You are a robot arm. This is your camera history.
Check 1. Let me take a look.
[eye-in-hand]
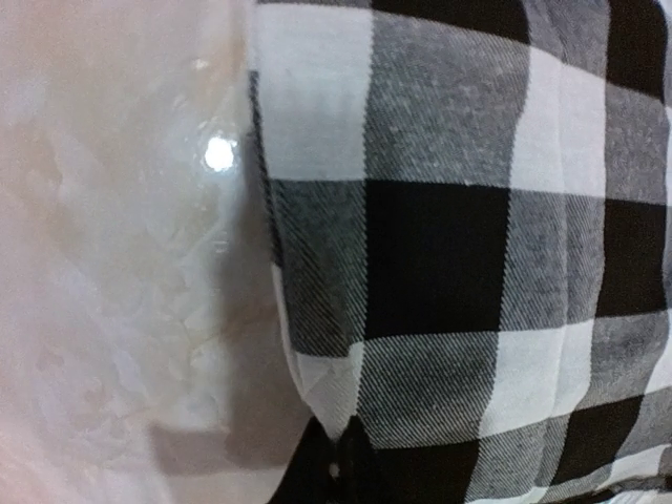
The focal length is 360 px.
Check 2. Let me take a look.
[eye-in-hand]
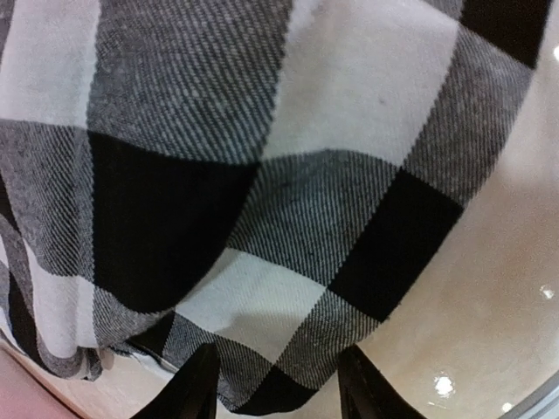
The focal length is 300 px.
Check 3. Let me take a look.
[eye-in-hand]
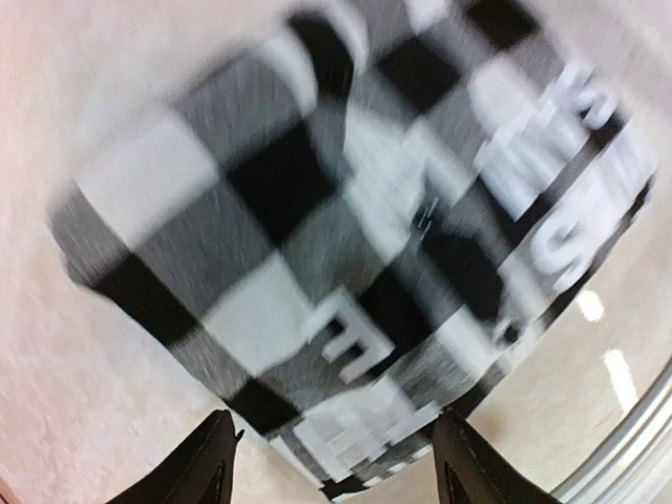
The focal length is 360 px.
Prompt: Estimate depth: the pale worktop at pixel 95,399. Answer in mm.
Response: 183 mm

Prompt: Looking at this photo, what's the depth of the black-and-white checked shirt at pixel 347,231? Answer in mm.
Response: 150 mm

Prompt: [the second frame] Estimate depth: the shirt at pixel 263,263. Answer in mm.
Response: 82 mm

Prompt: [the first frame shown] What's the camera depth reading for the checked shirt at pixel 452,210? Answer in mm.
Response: 83 mm

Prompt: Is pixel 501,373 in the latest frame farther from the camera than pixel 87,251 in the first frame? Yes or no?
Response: Yes

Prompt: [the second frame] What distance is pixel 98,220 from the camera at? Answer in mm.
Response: 56 mm

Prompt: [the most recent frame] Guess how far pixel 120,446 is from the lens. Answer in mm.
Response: 182 mm

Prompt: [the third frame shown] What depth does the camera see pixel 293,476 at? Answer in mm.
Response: 186 mm

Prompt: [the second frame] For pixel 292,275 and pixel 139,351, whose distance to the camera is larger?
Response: Pixel 139,351

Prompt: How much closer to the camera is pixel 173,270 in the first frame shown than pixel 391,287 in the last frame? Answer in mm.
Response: 69 mm

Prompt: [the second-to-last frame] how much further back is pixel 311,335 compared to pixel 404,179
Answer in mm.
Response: 21 mm

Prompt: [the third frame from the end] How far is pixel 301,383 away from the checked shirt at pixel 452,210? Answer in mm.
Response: 57 mm

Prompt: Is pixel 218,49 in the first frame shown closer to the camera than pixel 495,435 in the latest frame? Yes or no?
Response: Yes

